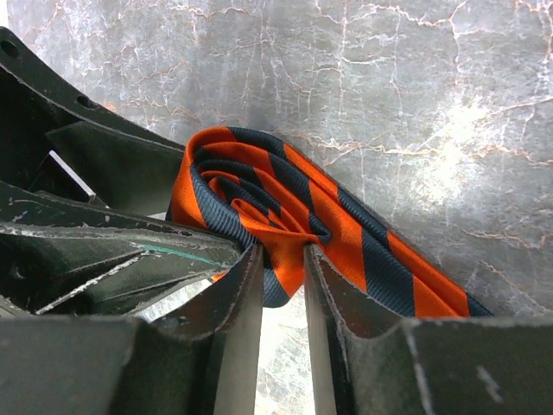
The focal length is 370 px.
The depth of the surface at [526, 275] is 4.3 inches.
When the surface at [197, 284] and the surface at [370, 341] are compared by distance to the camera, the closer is the surface at [370, 341].
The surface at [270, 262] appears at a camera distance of 5.8 inches.
